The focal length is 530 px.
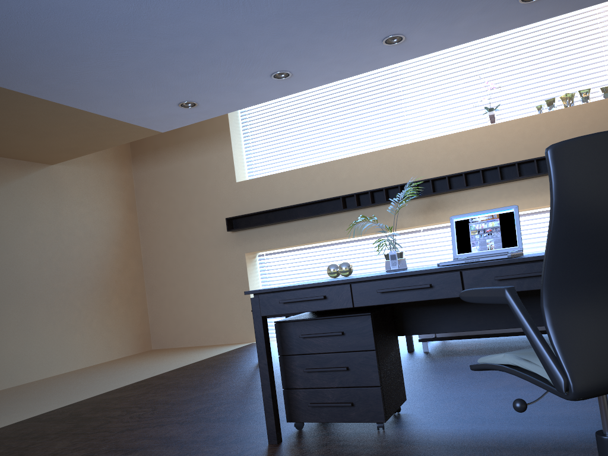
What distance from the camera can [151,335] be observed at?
9.11 m

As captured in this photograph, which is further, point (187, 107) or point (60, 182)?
point (60, 182)

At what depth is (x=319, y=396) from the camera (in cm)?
312

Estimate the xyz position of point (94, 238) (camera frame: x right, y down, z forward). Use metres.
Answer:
(-3.31, -0.06, 8.31)

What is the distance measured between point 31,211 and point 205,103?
3226mm

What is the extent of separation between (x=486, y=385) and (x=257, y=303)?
182 cm

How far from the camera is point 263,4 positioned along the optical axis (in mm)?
4017

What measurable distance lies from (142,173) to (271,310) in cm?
692

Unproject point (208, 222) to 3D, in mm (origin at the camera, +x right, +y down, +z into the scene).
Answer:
(-1569, -310, 8611)

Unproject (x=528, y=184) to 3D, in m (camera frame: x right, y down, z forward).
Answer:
(2.79, -0.72, 6.55)

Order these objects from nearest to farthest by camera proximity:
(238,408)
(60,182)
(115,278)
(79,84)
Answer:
(238,408), (79,84), (60,182), (115,278)

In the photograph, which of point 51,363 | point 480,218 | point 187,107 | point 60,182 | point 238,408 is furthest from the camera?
point 60,182

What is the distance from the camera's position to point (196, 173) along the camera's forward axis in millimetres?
8703

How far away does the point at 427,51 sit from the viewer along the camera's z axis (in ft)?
17.5

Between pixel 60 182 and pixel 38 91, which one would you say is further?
pixel 60 182

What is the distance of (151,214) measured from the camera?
359 inches

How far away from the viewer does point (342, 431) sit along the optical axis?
10.1 feet

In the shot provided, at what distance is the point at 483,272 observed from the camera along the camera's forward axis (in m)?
2.52

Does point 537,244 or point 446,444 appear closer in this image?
point 446,444

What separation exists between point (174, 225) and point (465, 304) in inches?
254

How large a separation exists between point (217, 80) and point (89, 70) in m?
1.23

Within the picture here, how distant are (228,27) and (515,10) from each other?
8.35ft

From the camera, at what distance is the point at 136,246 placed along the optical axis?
9110mm
